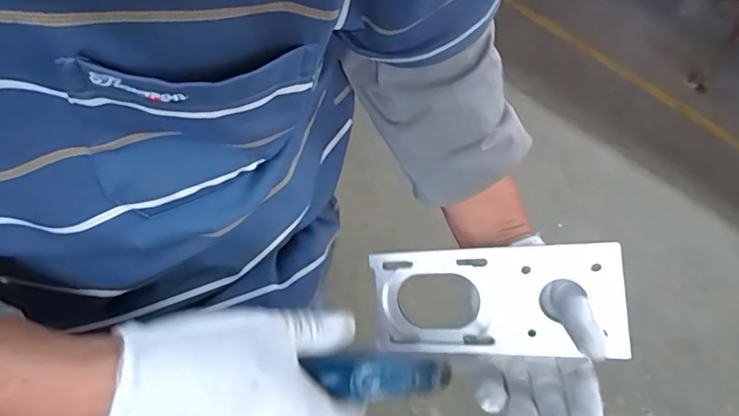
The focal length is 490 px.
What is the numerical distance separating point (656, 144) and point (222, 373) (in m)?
1.372

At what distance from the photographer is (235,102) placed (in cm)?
21.2

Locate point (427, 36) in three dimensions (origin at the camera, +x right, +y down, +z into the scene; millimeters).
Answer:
(37, -110, 311)

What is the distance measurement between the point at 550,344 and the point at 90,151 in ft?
1.108

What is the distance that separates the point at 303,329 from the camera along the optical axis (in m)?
0.270

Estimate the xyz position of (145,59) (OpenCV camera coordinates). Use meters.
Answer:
(-0.086, -0.057, 0.186)

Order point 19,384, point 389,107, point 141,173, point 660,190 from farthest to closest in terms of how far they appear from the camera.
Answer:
point 660,190, point 389,107, point 141,173, point 19,384

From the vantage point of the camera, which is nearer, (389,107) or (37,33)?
(37,33)

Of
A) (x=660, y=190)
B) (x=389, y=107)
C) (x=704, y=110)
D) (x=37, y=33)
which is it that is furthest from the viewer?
(x=704, y=110)

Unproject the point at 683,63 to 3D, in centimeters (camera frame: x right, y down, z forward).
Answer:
(93.3, -43.1, 146.3)

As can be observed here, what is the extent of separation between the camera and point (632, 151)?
49.92 inches

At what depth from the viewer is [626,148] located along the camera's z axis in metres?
1.270

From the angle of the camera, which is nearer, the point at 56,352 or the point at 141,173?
the point at 56,352

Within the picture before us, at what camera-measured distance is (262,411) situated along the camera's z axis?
229 millimetres

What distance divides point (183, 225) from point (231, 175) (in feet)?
0.123

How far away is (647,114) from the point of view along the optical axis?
1.349 m

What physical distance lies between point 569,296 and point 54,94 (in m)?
0.347

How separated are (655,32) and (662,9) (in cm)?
10.3

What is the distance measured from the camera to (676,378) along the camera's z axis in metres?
0.981

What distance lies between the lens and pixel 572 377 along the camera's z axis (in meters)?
0.369

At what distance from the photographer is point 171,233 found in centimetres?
26.4

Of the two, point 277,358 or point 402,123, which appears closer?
point 277,358

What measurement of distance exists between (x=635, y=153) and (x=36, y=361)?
4.459 feet
